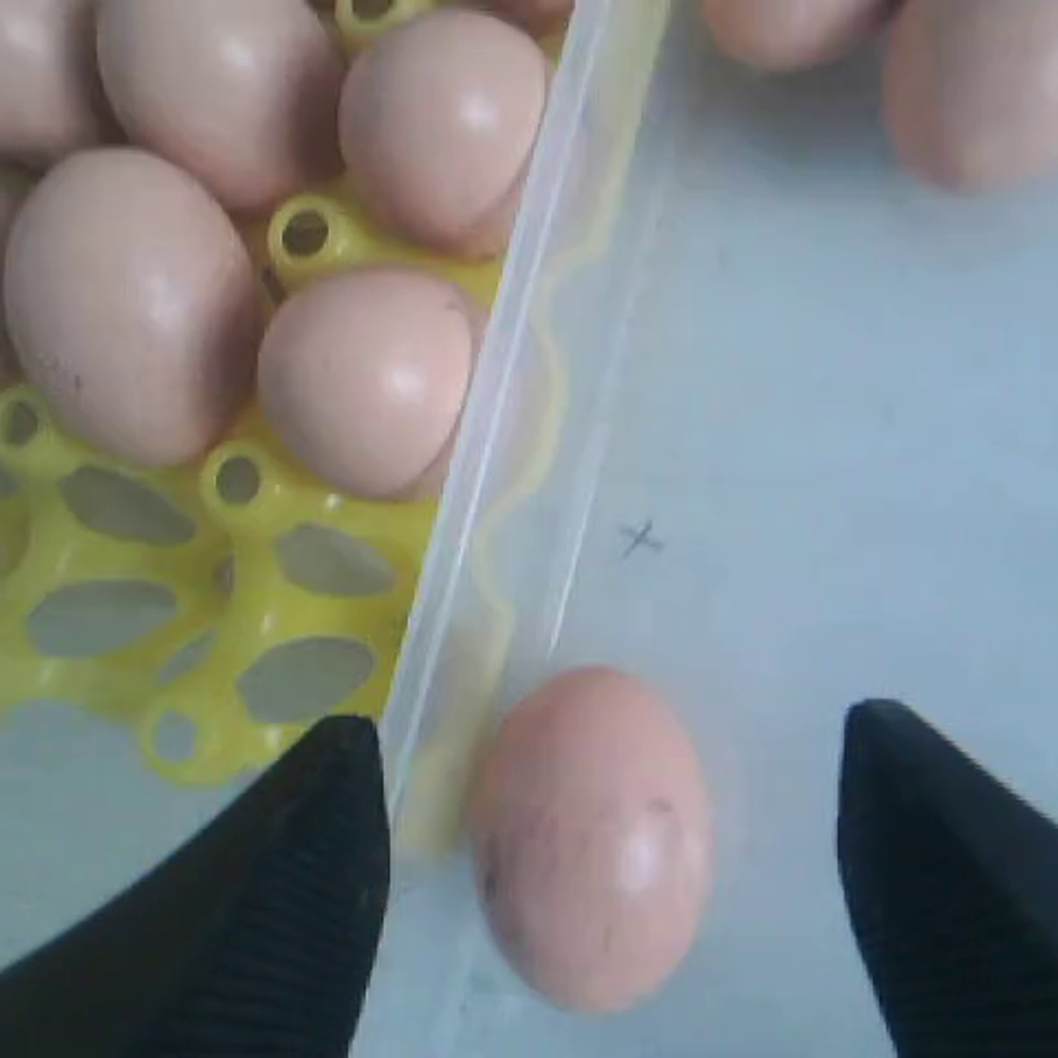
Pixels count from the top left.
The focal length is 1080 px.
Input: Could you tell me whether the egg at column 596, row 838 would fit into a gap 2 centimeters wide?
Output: no
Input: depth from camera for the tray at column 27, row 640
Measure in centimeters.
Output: About 21.1 centimeters.
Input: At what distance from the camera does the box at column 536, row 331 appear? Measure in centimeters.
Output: Somewhere near 19.3 centimeters.
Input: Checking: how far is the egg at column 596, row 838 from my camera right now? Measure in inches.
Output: Estimated at 7.0 inches.
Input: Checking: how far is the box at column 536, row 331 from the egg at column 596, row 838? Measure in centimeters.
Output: Roughly 8.7 centimeters.
